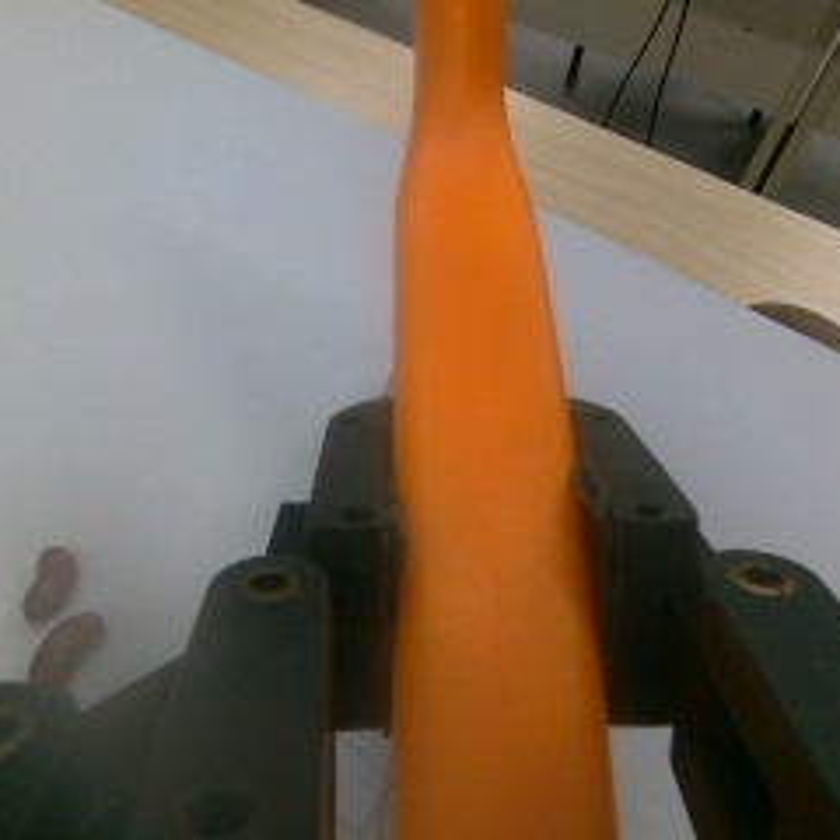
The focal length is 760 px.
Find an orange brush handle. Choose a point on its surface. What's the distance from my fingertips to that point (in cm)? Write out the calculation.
Where the fingertips would meet: pixel (460, 476), depth ≈ 11.2 cm
Orange brush handle: pixel (498, 673), depth ≈ 7.5 cm
Ahead = object depth − fingertip depth = 7.5 − 11.2 = -3.7 cm
Right of the fingertips ≈ 0.1 cm
Down from the fingertips ≈ 1.7 cm
Distance = √(ahead² + right² + down²) = √((-3.7)² + 0.1² + 1.7²) = 4.1 cm
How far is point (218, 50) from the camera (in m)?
0.335
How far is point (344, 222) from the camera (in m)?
0.240
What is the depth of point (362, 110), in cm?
31.7
